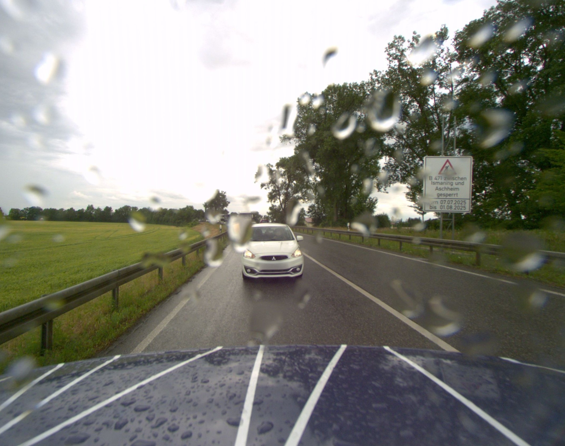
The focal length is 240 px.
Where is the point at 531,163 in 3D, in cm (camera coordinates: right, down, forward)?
(2884, -696, 3087)

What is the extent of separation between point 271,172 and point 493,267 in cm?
6930

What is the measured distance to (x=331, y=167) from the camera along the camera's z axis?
42.4 m

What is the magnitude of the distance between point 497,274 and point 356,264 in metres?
3.74

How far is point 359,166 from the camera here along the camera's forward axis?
5260 centimetres

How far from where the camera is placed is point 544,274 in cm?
755

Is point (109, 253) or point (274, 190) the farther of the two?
point (274, 190)

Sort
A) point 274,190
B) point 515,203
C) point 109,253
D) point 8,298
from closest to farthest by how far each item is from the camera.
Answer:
1. point 8,298
2. point 109,253
3. point 515,203
4. point 274,190

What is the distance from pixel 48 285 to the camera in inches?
341

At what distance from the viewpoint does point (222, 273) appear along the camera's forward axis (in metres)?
7.68

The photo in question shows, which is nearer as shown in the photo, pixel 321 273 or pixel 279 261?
pixel 279 261

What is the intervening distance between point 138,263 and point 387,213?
208 ft

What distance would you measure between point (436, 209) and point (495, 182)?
37914 millimetres

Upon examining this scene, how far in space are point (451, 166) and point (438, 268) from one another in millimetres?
5584

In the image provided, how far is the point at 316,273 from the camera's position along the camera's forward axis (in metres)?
7.65

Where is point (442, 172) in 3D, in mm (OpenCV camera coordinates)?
(6996, -2210, 11320)

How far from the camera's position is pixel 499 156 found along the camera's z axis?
30938 mm

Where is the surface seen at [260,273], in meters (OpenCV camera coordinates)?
(-0.61, 1.36, 6.47)

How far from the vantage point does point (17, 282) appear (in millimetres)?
9424

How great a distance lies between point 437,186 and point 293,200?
67.3 m

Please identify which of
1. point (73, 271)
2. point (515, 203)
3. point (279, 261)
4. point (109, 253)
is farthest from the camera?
point (515, 203)

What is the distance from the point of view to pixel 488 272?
293 inches

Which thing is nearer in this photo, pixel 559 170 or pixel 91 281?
pixel 91 281
